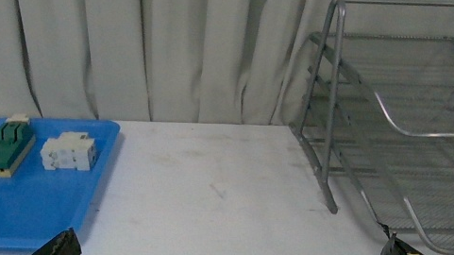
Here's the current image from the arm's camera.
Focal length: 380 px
Check whether the white blocky component at [69, 151] measures more than 4 cm from side to side. True or false? Answer: True.
If I'm looking through this camera, how far away is the rack at [329, 169]? Answer: 60.9 cm.
Can you estimate how far the white blocky component at [69, 151] is from the rack at [329, 169]? Answer: 41.8 cm.
